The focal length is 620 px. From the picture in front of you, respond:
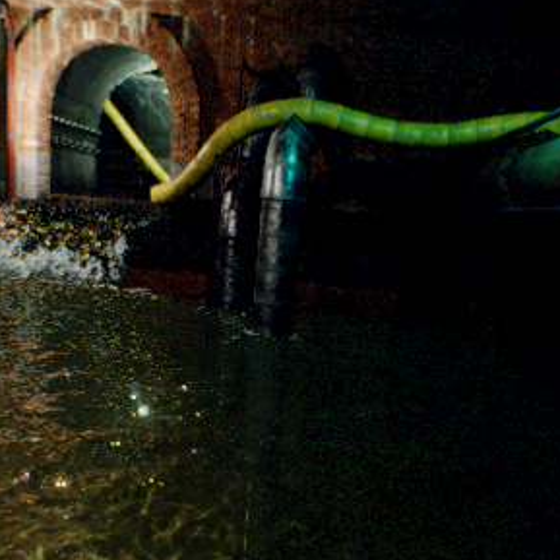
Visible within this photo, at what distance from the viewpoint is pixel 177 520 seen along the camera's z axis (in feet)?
35.8

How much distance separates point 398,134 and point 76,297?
7.10 meters

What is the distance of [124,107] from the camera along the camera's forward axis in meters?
24.3

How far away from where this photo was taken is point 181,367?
41.2 feet

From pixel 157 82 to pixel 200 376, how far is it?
1371 centimetres

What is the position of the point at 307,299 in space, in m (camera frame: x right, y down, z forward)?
(0.51, 0.45, 12.15)

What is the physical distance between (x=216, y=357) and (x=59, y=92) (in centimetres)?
947

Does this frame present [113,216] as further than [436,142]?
Yes

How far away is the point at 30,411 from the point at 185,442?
3552 millimetres

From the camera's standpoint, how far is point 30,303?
12.9 metres

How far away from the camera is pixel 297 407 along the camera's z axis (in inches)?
488

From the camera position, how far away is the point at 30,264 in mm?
12840

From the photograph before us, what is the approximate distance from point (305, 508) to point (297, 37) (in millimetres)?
9765

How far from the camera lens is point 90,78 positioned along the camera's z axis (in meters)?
18.1

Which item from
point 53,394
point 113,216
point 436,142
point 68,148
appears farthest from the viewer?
point 68,148

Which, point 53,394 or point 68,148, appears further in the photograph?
point 68,148

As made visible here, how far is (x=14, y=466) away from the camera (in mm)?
11999

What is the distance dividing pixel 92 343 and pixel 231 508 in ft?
14.8

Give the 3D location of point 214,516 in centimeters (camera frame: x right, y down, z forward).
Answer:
(-124, 444, 1109)

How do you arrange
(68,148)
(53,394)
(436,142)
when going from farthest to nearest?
(68,148) > (53,394) > (436,142)

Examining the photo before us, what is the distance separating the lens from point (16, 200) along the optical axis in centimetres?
1460

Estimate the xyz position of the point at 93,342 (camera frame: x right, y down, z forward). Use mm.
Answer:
(-3917, 1368, 12876)

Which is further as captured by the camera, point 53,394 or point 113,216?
point 113,216
